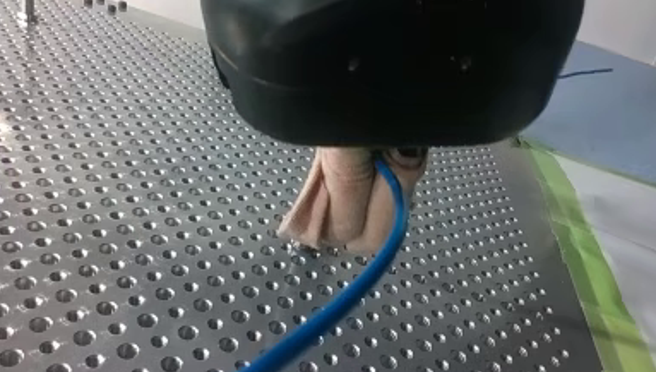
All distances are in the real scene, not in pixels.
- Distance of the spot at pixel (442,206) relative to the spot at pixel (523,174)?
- About 168 millimeters apart.
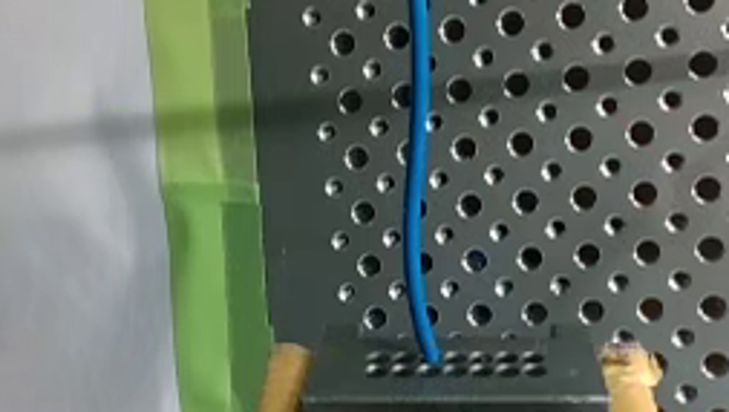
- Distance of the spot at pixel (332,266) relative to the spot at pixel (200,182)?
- About 60 millimeters apart.
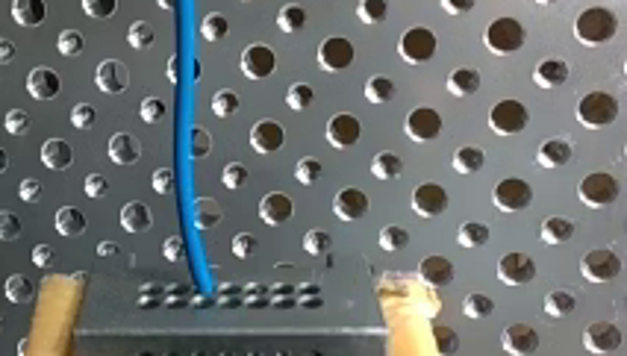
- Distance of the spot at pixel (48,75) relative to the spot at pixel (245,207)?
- About 66 millimeters apart.
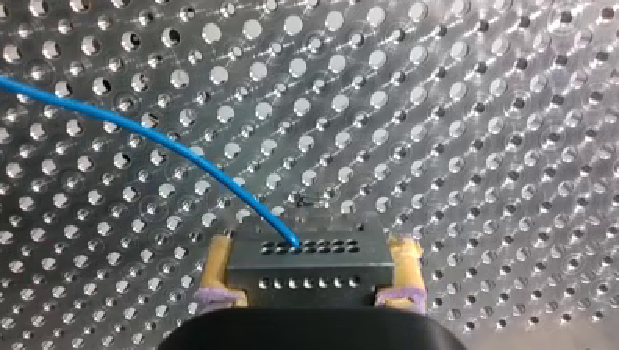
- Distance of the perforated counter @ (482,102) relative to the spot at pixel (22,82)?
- About 235 millimeters apart.
